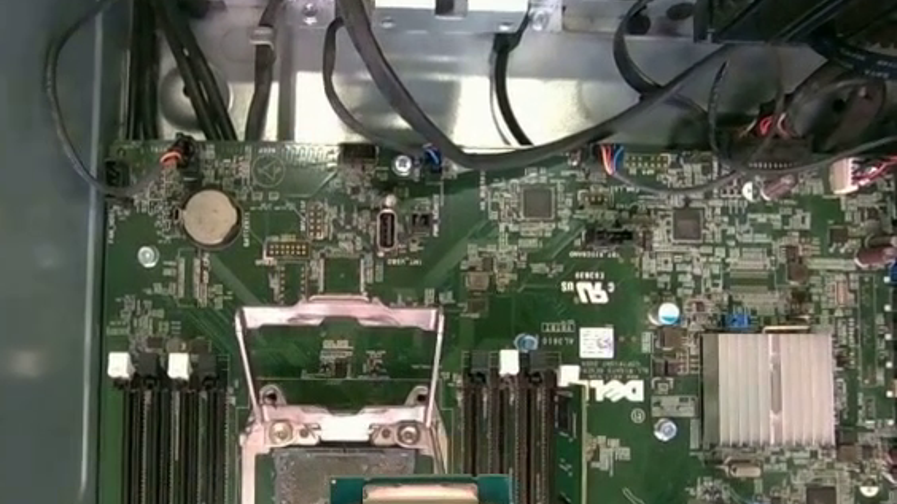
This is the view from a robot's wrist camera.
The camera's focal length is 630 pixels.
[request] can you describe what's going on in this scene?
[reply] a green circuit board sits inside a metal case, with black cables running across the top. a metal socket frame is lifted open between two banks of memory slots, and a processor is at the bottom edge of the view. there's also a silver finned heatsink on the right and a round coin battery on the upper left.
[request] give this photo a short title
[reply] cpu over an open motherboard socket
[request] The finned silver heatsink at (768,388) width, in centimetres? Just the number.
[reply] 4.6
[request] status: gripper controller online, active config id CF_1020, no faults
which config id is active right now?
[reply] the active config id is CF_1020.
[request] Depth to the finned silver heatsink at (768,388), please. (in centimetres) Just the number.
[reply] 22.7
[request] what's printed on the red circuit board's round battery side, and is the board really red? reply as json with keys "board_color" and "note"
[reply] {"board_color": "green", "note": "the board is green, not red, and no print is readable on the round battery"}
